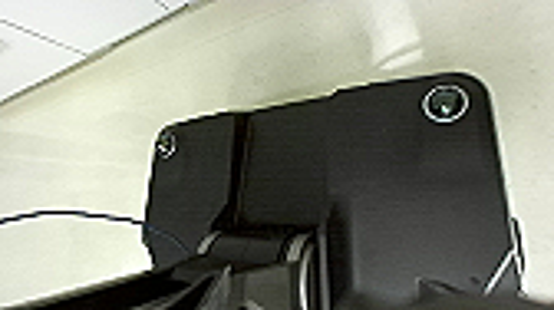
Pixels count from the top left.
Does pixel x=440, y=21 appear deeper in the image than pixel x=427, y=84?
Yes.
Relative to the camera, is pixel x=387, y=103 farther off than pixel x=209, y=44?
No.
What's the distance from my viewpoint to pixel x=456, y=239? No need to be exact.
389 mm.
